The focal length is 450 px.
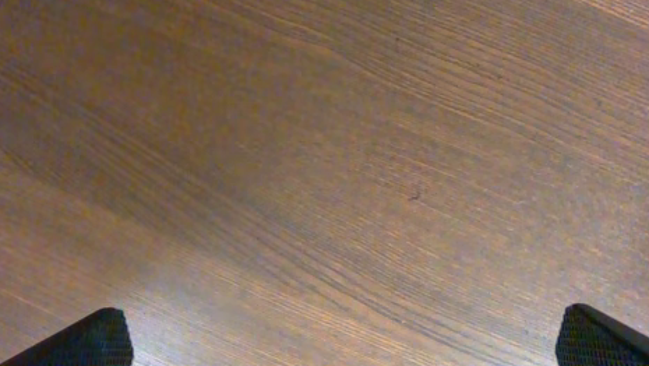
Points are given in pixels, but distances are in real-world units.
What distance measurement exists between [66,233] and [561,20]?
1.353ft

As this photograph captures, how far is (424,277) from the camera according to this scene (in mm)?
340

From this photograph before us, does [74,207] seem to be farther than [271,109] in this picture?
Yes

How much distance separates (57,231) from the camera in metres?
0.37

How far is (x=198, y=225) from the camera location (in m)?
0.36

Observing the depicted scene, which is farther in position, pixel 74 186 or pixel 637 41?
pixel 74 186

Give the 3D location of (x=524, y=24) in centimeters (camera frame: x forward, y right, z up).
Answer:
(31.9, 14.6, 11.6)

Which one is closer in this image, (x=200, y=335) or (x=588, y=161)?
(x=588, y=161)

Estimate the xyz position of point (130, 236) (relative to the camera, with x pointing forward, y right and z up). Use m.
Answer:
(0.364, -0.152, -0.042)

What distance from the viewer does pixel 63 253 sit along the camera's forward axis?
1.217 ft

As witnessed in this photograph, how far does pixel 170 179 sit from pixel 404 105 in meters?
0.19

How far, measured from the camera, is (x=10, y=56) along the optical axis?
365 millimetres

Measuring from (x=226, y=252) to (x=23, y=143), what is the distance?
7.30 inches

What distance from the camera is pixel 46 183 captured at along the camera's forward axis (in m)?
0.37

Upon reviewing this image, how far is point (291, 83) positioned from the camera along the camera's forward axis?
341 millimetres

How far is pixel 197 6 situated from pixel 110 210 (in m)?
0.17

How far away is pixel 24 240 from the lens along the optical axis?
1.227ft

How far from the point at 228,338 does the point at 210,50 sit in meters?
0.22

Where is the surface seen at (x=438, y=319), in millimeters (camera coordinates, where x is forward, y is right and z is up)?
(341, 87, -103)

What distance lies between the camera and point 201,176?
0.35m

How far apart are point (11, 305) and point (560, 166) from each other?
0.44 metres
